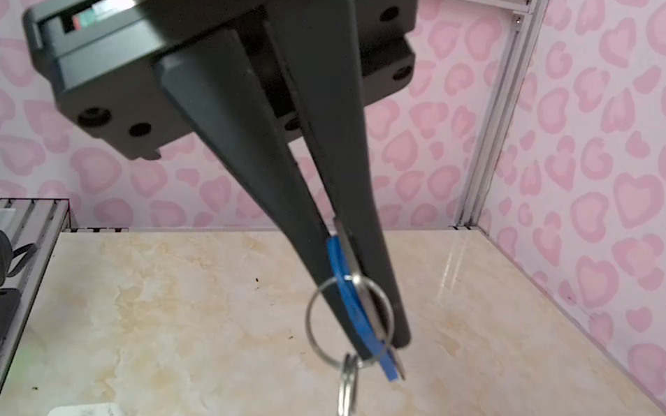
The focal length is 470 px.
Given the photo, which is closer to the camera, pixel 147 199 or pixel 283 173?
pixel 283 173

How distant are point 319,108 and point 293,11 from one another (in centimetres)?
2.2

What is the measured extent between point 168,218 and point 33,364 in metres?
0.352

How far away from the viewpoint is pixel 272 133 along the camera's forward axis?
0.106m

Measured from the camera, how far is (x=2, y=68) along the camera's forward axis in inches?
25.19

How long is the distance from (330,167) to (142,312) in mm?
517

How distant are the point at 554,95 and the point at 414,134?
0.243 metres

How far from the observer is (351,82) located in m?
0.108

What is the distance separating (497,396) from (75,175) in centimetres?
66.3

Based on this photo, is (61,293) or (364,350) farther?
(61,293)

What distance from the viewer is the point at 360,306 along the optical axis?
0.334 feet

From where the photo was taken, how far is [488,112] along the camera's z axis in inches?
34.55

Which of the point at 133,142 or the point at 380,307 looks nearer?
the point at 380,307

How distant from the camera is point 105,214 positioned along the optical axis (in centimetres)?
77.0

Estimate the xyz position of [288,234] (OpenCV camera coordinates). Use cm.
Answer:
(-1.0, 0.5, 10.8)

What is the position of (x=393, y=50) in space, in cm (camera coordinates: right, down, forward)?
(2.0, -4.9, 15.2)

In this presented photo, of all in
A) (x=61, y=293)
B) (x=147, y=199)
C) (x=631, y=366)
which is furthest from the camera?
(x=147, y=199)

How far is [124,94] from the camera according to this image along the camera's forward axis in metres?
0.113

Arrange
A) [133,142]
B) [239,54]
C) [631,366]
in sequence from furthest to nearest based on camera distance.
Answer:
[631,366]
[133,142]
[239,54]

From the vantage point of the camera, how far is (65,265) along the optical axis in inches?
23.89

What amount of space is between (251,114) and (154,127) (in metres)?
0.044

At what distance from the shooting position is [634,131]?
0.643 m

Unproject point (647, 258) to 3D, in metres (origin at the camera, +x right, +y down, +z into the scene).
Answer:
(0.417, 0.061, 0.623)
